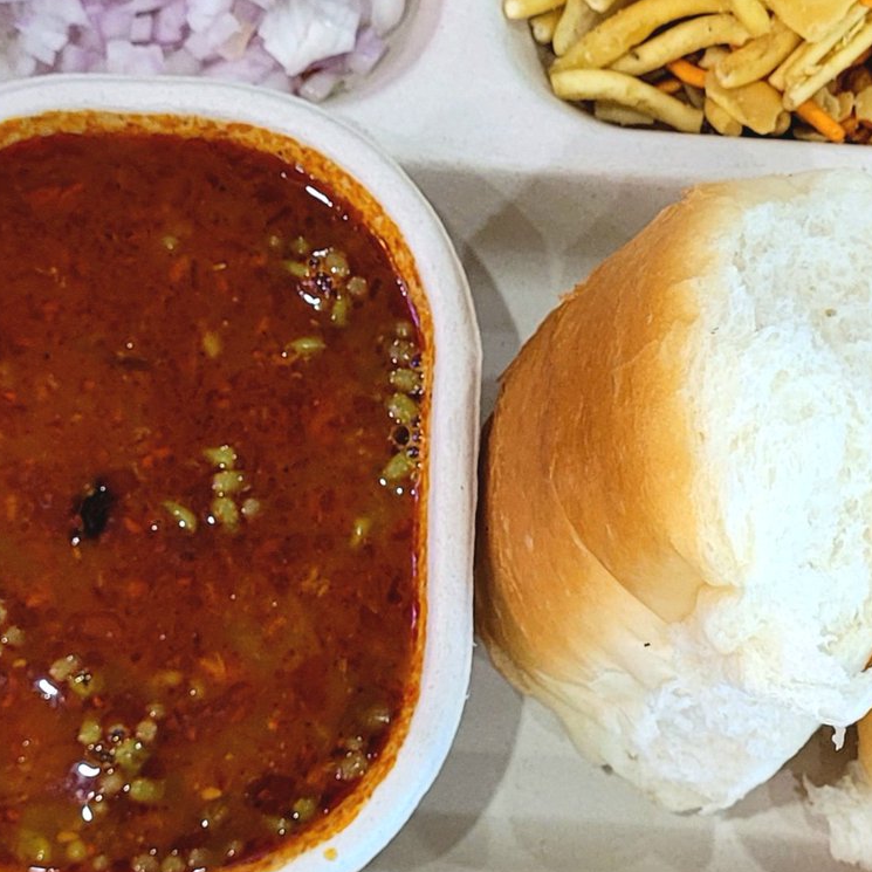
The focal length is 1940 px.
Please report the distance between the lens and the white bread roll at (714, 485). around 23.5 centimetres
